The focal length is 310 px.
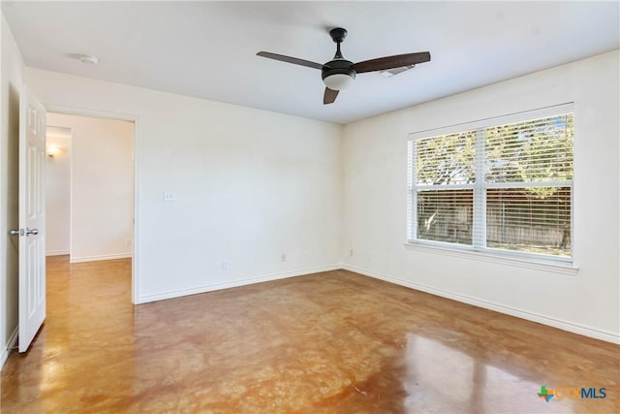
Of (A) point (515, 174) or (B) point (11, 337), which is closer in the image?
(B) point (11, 337)

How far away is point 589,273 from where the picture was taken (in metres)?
2.80

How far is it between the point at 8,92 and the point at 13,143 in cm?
43

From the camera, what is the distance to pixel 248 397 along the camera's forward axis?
6.32 feet

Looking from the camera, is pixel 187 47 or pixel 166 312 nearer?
pixel 187 47

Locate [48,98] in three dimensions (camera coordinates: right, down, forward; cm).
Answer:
(-267, -111, 315)

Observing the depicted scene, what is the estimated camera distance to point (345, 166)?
5.44 meters

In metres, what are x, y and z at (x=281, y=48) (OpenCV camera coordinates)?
(-0.25, -1.37, 2.67)

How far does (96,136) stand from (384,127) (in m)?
5.53

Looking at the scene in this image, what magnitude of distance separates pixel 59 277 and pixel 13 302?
2.70m

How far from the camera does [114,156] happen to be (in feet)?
20.6

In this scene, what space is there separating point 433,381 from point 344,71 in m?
2.29

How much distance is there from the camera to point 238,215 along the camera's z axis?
4406 mm

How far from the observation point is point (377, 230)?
484cm

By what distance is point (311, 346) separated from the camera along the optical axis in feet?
8.54

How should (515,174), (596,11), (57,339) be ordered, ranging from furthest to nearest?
(515,174)
(57,339)
(596,11)

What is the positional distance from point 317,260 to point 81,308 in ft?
10.6

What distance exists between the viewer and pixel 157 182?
376cm

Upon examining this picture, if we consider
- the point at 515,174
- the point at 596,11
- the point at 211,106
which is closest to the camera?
the point at 596,11

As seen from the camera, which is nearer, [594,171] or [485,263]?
[594,171]

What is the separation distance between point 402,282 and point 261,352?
2.60 meters

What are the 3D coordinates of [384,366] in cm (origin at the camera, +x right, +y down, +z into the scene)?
(55, 119, 230)

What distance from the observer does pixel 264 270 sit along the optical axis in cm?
468
